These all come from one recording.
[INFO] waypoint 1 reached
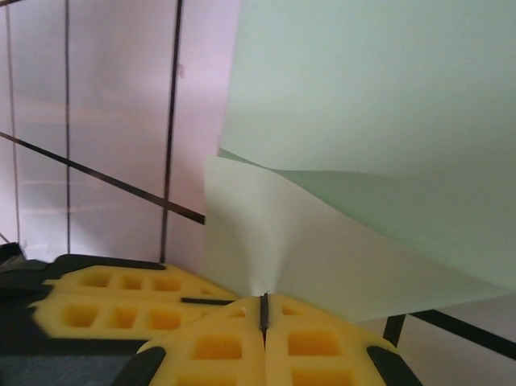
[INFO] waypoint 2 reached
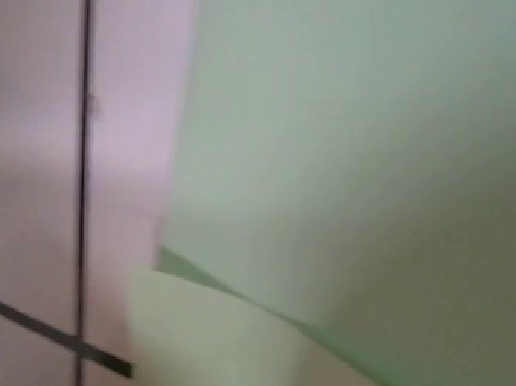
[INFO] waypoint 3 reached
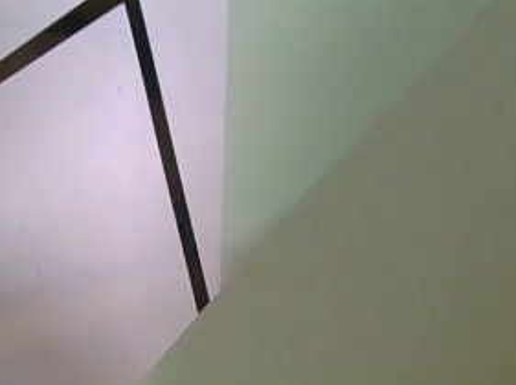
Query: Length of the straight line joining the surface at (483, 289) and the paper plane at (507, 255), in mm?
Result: 4 millimetres.
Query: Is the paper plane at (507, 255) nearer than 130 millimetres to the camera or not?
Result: Yes.
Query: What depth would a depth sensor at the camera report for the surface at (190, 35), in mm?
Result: 116 millimetres.
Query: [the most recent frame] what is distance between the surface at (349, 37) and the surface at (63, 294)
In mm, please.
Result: 92 millimetres.
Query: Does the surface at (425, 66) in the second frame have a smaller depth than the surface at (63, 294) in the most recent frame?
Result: Yes.
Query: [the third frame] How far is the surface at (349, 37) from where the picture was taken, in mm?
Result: 94 millimetres.
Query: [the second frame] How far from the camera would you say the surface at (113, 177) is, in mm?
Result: 129 millimetres.
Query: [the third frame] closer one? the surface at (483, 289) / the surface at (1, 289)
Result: The surface at (483, 289).
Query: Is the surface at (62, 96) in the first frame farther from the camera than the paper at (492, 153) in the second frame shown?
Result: Yes.
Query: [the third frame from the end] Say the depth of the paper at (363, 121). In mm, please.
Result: 84 millimetres.
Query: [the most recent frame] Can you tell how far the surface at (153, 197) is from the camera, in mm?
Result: 129 millimetres.
